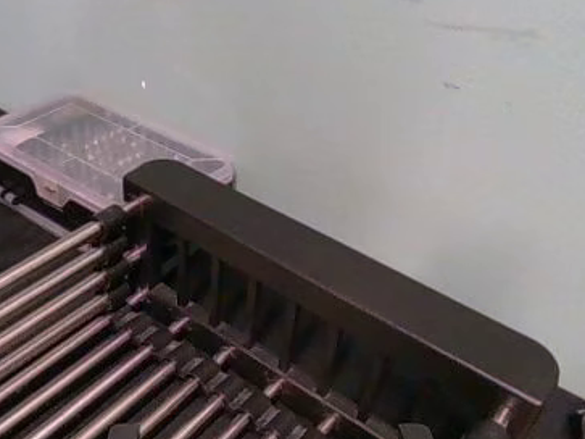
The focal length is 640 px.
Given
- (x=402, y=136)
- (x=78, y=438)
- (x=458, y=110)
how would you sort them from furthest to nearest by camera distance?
(x=402, y=136)
(x=458, y=110)
(x=78, y=438)

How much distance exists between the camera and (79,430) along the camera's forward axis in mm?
279

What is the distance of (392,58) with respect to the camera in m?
0.322

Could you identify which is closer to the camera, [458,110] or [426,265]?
[458,110]

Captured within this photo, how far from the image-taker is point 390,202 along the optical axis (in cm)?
36.0

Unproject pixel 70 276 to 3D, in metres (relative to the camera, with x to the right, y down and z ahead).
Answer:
(-0.107, 0.027, 0.297)

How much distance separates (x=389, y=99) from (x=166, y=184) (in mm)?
122

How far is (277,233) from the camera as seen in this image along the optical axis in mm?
290

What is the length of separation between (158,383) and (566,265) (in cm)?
20.7

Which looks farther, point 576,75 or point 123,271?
point 123,271

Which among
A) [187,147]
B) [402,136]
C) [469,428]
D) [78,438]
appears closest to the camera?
[469,428]

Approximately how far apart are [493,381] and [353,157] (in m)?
0.163

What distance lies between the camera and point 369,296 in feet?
0.862

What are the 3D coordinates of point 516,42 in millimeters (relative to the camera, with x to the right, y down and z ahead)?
(97, -76, 286)

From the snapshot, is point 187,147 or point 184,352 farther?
point 187,147

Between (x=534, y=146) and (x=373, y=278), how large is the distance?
10.0 centimetres

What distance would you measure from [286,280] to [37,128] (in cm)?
24.1

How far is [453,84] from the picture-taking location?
310 millimetres

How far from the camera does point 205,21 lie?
1.250ft

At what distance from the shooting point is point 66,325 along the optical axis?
310mm

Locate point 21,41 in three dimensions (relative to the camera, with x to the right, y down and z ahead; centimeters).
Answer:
(-21.5, -14.1, 49.4)

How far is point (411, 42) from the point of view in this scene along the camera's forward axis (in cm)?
31.3

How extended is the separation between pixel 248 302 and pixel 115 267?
75mm
